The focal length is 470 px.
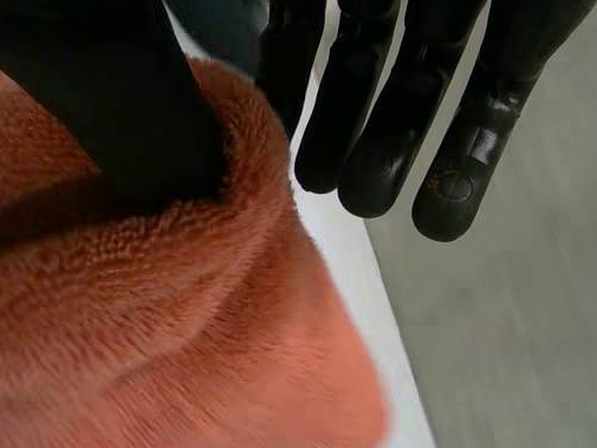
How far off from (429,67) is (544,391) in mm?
602

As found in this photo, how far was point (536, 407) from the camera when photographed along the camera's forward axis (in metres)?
0.589

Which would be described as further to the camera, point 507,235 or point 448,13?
point 507,235

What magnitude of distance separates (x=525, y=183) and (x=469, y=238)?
0.360ft

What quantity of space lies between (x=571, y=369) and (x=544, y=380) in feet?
0.116

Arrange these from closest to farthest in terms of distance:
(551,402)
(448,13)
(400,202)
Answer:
(448,13) < (551,402) < (400,202)

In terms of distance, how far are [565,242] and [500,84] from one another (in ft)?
1.971

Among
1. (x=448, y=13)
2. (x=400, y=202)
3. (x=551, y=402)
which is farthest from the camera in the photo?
(x=400, y=202)

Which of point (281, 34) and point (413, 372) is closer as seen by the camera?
point (281, 34)

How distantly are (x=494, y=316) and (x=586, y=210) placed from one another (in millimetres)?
186

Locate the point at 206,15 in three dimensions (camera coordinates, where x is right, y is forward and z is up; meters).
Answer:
(-0.097, 0.491, 0.219)

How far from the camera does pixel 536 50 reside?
10.2 cm

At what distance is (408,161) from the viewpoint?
0.123 metres

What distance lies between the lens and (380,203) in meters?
0.123

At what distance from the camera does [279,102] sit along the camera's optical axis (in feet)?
0.444

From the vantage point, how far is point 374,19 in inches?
5.07

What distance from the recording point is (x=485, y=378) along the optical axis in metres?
0.630

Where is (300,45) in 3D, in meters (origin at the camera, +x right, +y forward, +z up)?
(0.001, 0.135, 0.052)

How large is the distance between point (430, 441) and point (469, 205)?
2.015 feet

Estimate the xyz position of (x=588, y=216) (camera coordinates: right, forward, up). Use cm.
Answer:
(38.6, 61.4, 0.9)

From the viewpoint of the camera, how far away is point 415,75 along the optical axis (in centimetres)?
12.3

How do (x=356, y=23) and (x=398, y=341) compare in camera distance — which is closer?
(x=356, y=23)

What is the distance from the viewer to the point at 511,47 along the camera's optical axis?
10.3cm
